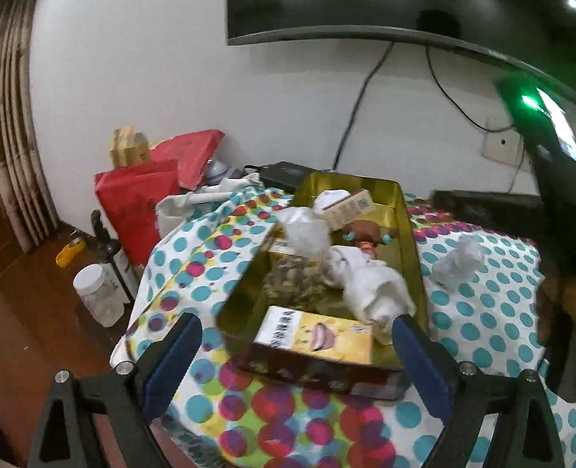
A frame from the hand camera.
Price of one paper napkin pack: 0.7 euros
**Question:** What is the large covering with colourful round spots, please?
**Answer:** A polka-dot tablecloth.

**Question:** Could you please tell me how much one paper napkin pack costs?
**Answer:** One paper napkin pack costs 0.7 euros.

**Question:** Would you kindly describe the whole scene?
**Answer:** A table with a colourful dotted cover stands against a pale wall, and on it sits an open olive-and-brown box holding crumpled white wads, small packages and other items. Dark gripper fingers reach in from the bottom, and another dark device with a green light is at the right. A red item and a white container can be seen to the left, above a dark reddish-brown floor.

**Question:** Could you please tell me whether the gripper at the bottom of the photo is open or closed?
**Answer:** The gripper is open, with its two fingers spread apart.

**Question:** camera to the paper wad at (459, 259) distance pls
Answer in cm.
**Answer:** around 22.7 cm

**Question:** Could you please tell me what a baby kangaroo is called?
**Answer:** A joey.

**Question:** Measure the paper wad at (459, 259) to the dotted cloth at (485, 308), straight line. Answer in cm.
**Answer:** around 7.6 cm

